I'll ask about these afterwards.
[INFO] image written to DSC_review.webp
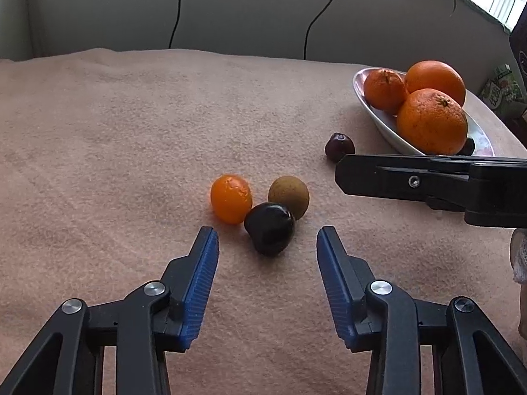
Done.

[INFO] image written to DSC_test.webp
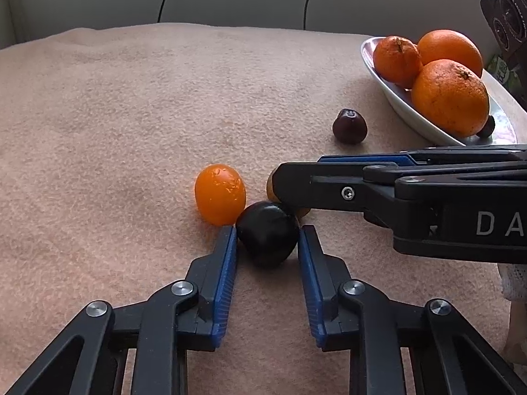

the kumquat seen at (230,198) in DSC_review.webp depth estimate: 15.5cm.
